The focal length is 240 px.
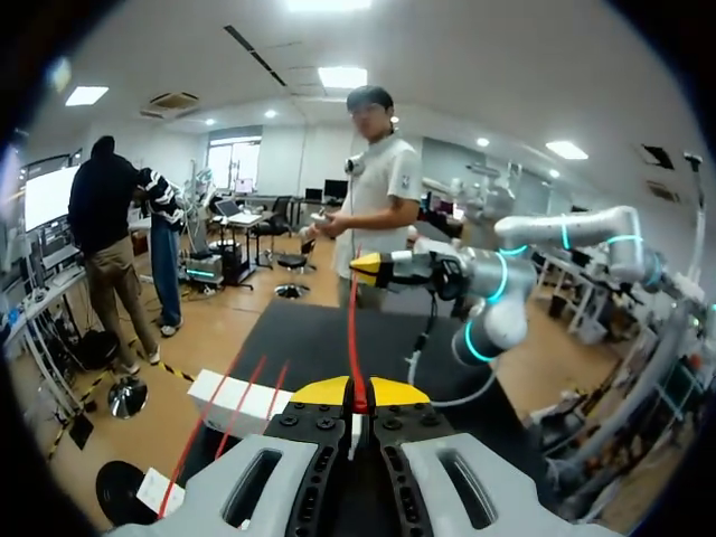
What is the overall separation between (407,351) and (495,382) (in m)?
0.266

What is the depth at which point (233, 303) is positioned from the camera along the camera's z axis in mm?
2076

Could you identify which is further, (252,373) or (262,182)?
(262,182)

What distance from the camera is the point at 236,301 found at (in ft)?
6.980

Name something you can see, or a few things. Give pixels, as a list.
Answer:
- red tape (352,337)

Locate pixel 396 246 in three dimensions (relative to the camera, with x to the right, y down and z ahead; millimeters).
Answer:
(131, -118, 928)

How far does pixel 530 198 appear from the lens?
164.54 inches

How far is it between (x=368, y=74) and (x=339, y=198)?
7.930 feet

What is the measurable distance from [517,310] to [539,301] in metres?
3.792

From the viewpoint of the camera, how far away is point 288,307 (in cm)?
76.4

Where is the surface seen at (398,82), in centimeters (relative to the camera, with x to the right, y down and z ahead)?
(44.3, -244.3, 221.5)

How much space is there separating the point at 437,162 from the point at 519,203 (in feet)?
6.734

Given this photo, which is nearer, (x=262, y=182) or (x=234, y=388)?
(x=234, y=388)

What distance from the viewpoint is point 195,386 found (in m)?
0.281

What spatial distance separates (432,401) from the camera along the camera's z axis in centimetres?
46.8

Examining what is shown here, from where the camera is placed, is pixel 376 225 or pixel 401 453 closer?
pixel 401 453

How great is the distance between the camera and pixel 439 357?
0.618 m

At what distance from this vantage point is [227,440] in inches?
11.87
